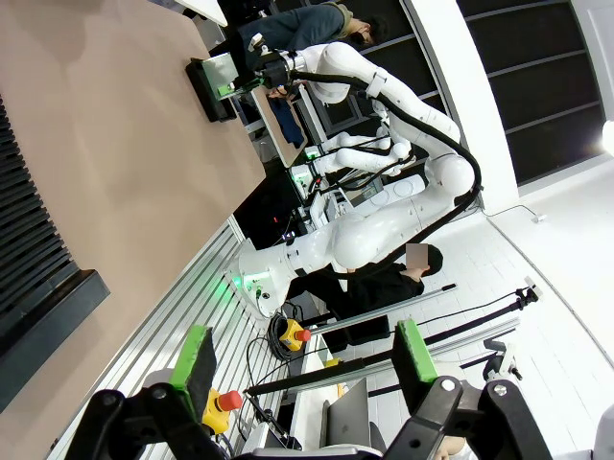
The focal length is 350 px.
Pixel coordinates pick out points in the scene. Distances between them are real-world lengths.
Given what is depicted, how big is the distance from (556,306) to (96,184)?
3.393 metres

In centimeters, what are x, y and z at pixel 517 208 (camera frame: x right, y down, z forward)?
(301.0, -38.1, 432.5)

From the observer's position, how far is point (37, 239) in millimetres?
261

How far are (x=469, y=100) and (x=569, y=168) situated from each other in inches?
82.18

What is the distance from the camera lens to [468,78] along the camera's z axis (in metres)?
3.967

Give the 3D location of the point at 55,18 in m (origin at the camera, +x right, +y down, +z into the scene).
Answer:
(-0.381, -0.329, 0.350)

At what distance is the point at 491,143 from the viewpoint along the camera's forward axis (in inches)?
168.05

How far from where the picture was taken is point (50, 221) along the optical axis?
0.282 m

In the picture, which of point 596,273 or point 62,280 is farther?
point 596,273

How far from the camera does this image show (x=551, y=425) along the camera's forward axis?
1.647 m

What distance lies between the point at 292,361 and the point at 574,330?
2540 mm

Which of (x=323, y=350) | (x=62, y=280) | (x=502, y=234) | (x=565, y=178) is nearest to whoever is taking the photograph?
(x=62, y=280)

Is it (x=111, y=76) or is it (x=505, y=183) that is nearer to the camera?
(x=111, y=76)

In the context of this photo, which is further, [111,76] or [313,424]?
[313,424]

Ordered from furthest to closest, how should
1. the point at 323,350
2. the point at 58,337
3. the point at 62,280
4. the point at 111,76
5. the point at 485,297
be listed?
the point at 485,297 → the point at 323,350 → the point at 111,76 → the point at 62,280 → the point at 58,337

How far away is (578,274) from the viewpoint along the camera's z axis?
268.5 centimetres

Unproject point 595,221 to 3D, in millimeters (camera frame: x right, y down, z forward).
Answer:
(3463, -160, 3140)

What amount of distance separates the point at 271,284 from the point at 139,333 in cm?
47.5

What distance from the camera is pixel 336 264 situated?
970 mm

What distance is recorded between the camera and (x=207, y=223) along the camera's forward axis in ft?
2.125

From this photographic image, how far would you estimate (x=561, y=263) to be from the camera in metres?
2.953

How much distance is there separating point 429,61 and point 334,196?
2900 millimetres

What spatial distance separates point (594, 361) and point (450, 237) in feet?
9.560
